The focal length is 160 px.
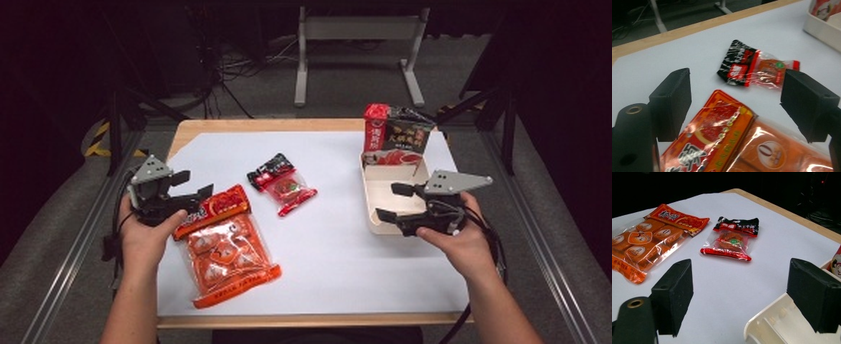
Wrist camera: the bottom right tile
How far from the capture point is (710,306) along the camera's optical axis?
261mm

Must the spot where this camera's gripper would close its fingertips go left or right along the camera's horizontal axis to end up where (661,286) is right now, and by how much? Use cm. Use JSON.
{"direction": "left", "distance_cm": 3.8}

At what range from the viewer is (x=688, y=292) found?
88 mm

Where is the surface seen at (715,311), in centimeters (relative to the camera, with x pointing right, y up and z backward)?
(-1.8, -8.8, -25.5)

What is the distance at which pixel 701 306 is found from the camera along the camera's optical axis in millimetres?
261

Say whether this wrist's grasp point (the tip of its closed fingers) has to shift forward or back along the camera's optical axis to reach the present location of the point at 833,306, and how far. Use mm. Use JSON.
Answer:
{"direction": "back", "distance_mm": 44}

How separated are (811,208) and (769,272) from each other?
73.96 inches

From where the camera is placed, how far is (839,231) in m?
1.56

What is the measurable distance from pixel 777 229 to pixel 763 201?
0.21 m

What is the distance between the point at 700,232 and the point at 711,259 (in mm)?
112

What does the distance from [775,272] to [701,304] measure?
0.516ft

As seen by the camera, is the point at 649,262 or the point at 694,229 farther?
the point at 694,229

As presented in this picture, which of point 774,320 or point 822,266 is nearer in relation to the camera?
point 774,320

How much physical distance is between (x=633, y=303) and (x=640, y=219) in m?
0.46

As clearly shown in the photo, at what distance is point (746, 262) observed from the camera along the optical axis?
1.102 ft

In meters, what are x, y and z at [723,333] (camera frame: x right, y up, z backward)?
(-0.005, -0.112, -0.229)

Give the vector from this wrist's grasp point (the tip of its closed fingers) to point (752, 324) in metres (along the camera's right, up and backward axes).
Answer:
(0.022, -0.072, -0.074)

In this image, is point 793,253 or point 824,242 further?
point 824,242

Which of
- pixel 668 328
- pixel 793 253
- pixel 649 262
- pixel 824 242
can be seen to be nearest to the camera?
pixel 668 328

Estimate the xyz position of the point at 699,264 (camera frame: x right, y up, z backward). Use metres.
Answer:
(-0.059, -0.013, -0.334)

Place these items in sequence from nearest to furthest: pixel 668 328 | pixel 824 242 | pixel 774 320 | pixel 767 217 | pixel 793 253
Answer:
pixel 668 328
pixel 774 320
pixel 793 253
pixel 824 242
pixel 767 217

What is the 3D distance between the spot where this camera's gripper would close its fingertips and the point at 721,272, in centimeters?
20.6

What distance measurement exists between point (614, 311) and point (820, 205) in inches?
88.53

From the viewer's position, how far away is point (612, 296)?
0.28m

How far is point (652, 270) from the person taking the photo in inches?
12.69

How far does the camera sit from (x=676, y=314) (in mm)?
72

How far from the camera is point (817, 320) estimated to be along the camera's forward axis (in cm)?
7.3
